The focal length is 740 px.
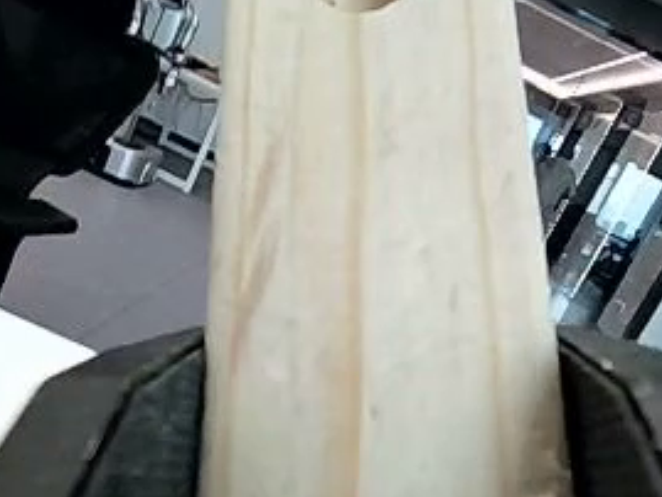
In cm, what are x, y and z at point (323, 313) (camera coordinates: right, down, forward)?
(-0.1, 0.7, 8.2)

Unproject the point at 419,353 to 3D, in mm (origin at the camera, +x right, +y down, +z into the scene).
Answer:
(10, 11, 79)

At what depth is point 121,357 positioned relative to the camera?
76 mm

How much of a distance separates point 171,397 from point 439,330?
0.029m

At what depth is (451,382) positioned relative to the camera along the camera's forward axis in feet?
0.254

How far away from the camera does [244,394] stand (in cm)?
7.8

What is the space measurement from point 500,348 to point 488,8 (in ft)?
0.148

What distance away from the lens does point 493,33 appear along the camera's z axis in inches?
3.72

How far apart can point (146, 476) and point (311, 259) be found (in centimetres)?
3.0

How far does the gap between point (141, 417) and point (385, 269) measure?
0.031m

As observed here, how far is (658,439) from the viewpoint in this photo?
0.059 m

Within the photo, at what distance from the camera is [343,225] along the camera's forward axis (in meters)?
0.087

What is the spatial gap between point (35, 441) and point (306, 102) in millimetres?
50

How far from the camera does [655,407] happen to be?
0.204 ft

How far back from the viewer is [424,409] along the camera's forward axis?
3.02 inches

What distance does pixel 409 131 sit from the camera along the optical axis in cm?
9.0

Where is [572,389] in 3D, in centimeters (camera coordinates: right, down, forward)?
(2.5, 1.5, 7.4)
